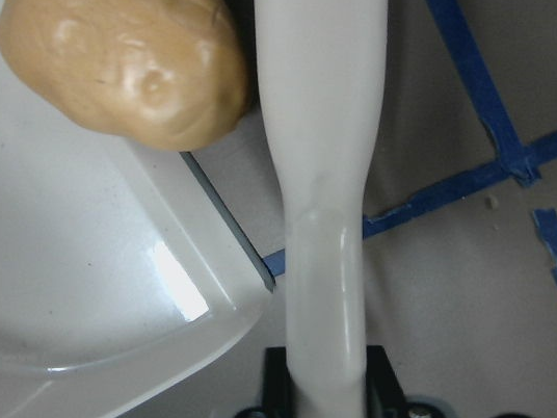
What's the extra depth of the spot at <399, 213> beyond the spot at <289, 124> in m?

0.057

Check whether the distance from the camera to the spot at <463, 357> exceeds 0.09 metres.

Yes

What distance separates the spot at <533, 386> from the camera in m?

0.198

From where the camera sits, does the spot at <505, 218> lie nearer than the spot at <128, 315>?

Yes

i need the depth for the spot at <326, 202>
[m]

0.139

